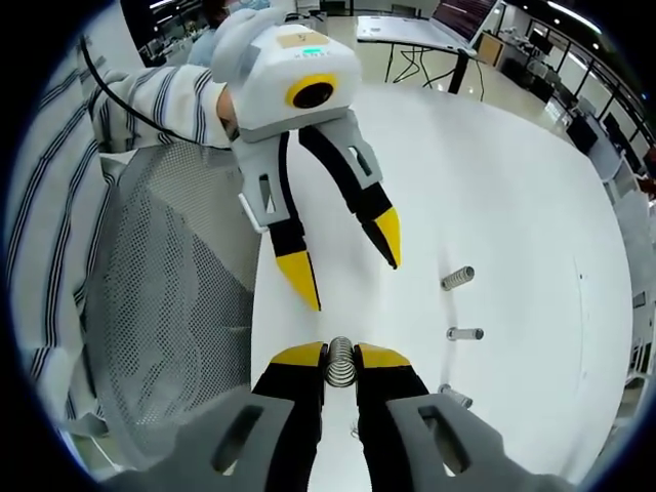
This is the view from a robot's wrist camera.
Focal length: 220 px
Give me the range from the camera to point column 403, row 262.
1: 0.248 metres 2: 0.489 metres 3: 0.126 metres 4: 0.965 metres
-> 1
Checking: how far is point column 194, row 278 from my camera right now?
1: 0.637 metres 2: 0.369 metres 3: 0.214 metres
-> 3
Tell me how much more distant point column 346, row 229 is than point column 275, row 216.
1: 0.243 metres 2: 0.131 metres
-> 2
Measure how far point column 275, row 216 and point column 403, row 262 are from each other.
1: 0.088 metres 2: 0.168 metres
-> 2
Q: distance between point column 503, row 326 and point column 330, row 304?
1: 0.232 metres 2: 0.127 metres
-> 1
Give the depth of point column 330, row 304 relative to the camera.
1: 0.235 metres 2: 0.334 metres
-> 1
Okay, point column 171, row 364 versus point column 503, row 326: which one's closer to the camera?
1: point column 503, row 326 2: point column 171, row 364
-> 2
